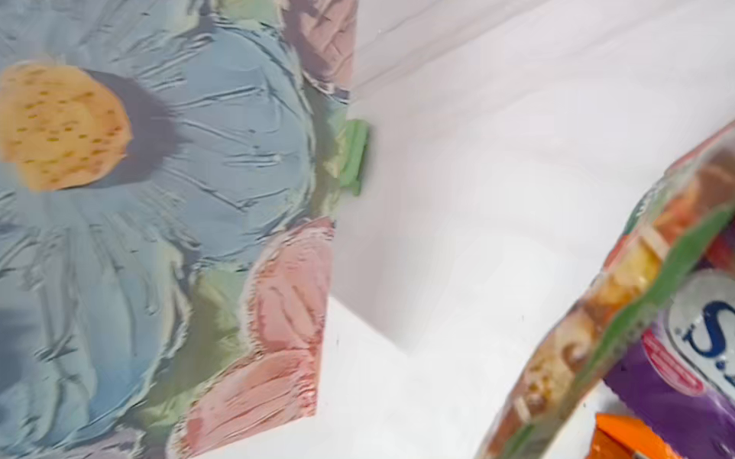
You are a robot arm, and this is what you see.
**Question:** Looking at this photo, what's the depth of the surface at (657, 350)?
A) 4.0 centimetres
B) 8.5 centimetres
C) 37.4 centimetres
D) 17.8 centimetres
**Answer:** D

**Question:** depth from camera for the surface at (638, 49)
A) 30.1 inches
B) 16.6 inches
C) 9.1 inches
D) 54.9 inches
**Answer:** C

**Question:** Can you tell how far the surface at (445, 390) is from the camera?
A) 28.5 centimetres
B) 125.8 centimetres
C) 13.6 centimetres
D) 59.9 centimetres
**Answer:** A

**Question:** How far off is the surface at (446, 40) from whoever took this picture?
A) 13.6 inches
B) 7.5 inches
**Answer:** A

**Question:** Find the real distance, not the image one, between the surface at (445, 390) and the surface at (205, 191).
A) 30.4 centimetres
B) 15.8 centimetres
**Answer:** B

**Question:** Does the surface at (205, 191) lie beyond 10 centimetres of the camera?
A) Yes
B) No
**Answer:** A

